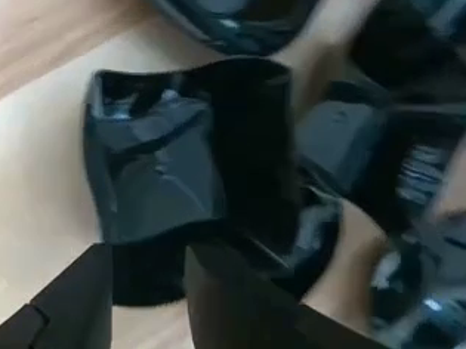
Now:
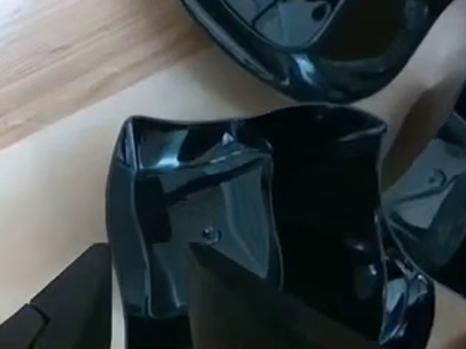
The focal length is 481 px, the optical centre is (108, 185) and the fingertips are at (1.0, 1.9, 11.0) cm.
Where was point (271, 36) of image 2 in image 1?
[204, 4]
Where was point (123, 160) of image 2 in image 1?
[92, 110]
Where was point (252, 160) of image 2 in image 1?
[194, 111]
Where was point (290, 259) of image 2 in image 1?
[229, 193]
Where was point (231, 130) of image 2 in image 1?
[177, 81]
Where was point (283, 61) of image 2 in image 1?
[213, 24]
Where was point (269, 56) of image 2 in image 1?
[203, 21]
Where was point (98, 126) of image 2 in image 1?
[70, 80]
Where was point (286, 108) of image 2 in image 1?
[219, 61]
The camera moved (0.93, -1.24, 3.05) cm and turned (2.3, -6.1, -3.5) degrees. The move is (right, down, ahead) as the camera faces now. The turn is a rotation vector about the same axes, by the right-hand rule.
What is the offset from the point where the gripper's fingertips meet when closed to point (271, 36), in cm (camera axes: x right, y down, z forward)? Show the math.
In image 1: (204, 4)
Lens distortion: small
With the camera's turn undone = (204, 4) rotated by (-2.3, 6.1, 3.5) degrees = (267, 29)
Shift in y = 29 - 36 = -7 px, too small to triangulate
Depth ~ 14.9 cm
Right of the camera = (x - centre x) * depth / focal length = (271 - 108) * 14.9 / 481 = 5.0 cm
Down from the camera = (y - centre y) * depth / focal length = (36 - 185) * 14.9 / 481 = -4.6 cm
From the fingertips = (right, down, depth) - fingertips = (5.0, -4.6, 14.9) - (1.0, 1.9, 11.0) = (4.0, -6.5, 3.9) cm
Is that point where the fingertips would close? no
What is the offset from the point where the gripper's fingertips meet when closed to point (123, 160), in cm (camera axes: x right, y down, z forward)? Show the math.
In image 1: (92, 110)
Lens distortion: small
With the camera's turn undone = (92, 110) rotated by (-2.3, 6.1, 3.5) degrees = (147, 130)
Shift in y = 130 - 160 = -30 px
Pixels from centre = 130 - 185 = -55 px
Depth = (focal length * move down - pixels from centre * move ahead) / shift = (481 * (-1.24) - (-55) * 3.05) / (-30) = (-596.44 - (-167.75)) / (-30) = -428.69 / (-30) = 14.3 cm
Right of the camera = (x - centre x) * depth / focal length = (123 - 108) * 14.3 / 481 = 0.4 cm
Down from the camera = (y - centre y) * depth / focal length = (160 - 185) * 14.3 / 481 = -0.7 cm
From the fingertips = (right, down, depth) - fingertips = (0.4, -0.7, 14.3) - (1.0, 1.9, 11.0) = (-0.6, -2.6, 3.3) cm
Is that point where the fingertips would close? no
